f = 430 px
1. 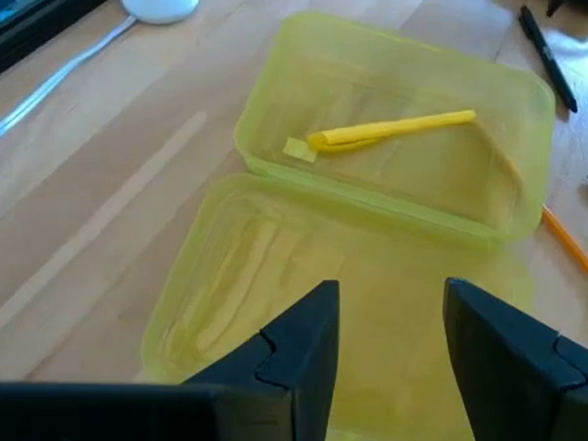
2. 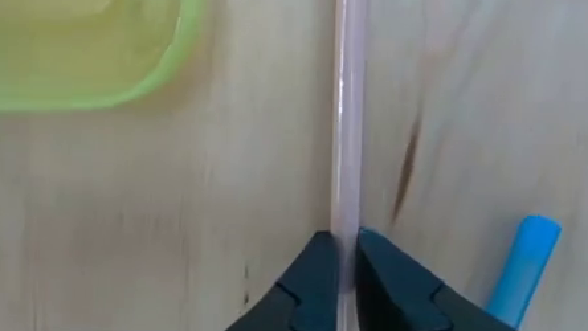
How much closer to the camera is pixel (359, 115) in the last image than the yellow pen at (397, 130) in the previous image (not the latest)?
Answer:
234 mm
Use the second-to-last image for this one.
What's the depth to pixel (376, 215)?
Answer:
about 319 mm
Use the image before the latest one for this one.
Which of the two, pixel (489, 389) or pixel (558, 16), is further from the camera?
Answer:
pixel (558, 16)
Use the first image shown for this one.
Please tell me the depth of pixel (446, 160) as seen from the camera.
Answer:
about 344 mm
